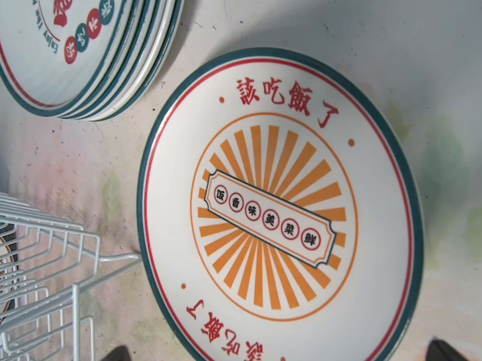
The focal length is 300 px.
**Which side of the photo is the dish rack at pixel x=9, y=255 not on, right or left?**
right

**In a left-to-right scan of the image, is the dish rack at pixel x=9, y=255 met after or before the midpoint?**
before

